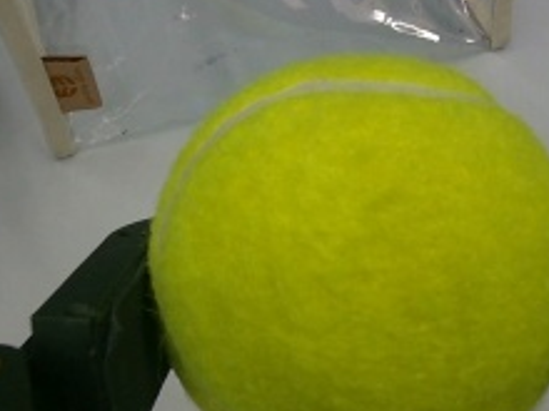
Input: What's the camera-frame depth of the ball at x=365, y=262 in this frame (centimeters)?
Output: 6.1 cm
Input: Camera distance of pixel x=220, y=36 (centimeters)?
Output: 30.4 cm
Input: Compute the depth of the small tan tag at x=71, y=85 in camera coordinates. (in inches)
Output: 9.3 in
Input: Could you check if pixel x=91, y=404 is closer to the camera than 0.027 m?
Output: no
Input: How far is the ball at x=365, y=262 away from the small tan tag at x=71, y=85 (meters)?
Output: 0.208 m
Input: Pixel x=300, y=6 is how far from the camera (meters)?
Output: 0.315 m
